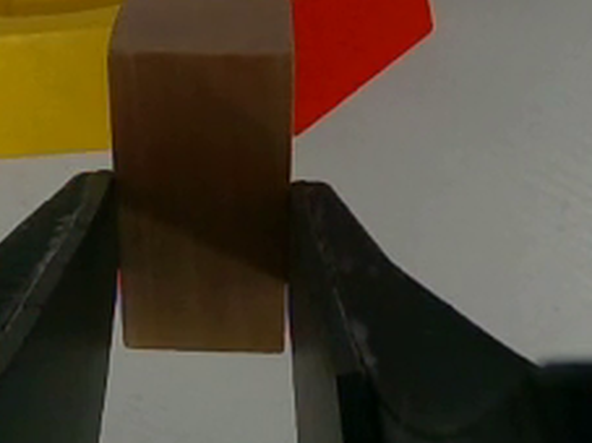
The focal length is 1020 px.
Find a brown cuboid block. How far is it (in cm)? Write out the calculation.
Pixel: (202, 196)
Edge pixels: (116, 170), (290, 170)
Apparent size = 290 − 116 = 174 px
True size ≈ 2.5 cm
Depth = focal length × true size / apparent size = 1020 × 2.5 / 174 = 14.7 cm
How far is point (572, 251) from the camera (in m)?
0.256
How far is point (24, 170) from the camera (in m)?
0.246
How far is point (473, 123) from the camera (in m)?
0.240
